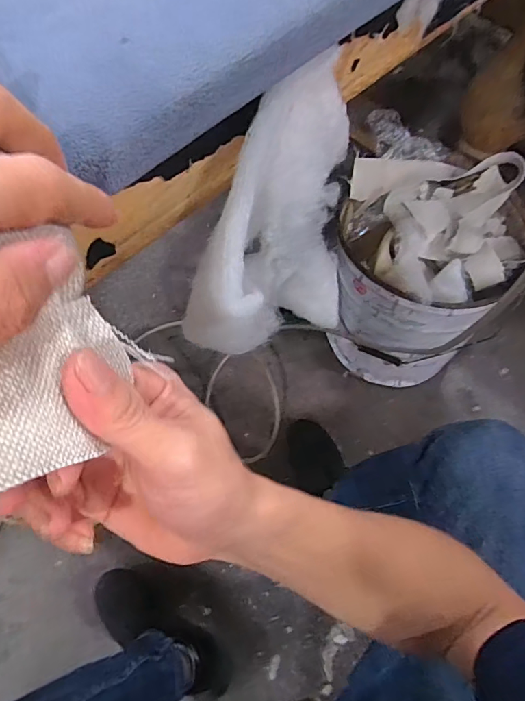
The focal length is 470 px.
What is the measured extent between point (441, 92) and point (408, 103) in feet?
0.301

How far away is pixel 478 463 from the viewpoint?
432 millimetres

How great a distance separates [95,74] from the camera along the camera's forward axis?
234 mm

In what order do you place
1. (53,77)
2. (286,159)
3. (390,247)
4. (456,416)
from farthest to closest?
(456,416)
(390,247)
(286,159)
(53,77)

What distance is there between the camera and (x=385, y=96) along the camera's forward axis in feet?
4.492

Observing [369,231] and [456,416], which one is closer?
[369,231]

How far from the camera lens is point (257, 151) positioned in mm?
308

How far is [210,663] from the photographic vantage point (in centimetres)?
71.2

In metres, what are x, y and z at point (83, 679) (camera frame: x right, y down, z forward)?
(-0.230, 0.420, 0.588)

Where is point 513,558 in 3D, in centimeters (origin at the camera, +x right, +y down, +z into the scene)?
(22.0, 18.3, 41.4)

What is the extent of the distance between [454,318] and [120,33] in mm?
566

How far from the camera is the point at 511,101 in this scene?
925mm

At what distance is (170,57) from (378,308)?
1.768 ft

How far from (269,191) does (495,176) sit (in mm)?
530

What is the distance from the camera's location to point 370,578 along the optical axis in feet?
0.903

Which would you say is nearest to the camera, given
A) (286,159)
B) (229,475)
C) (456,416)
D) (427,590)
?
(229,475)

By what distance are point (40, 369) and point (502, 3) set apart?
166.3 centimetres

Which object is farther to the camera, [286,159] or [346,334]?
[346,334]

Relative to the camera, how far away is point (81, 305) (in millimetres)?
180

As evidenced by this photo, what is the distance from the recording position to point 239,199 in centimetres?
30.9

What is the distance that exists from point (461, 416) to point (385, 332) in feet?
0.896

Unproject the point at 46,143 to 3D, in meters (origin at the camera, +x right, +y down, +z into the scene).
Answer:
(-0.082, -0.079, 0.176)

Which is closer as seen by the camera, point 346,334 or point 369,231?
point 369,231
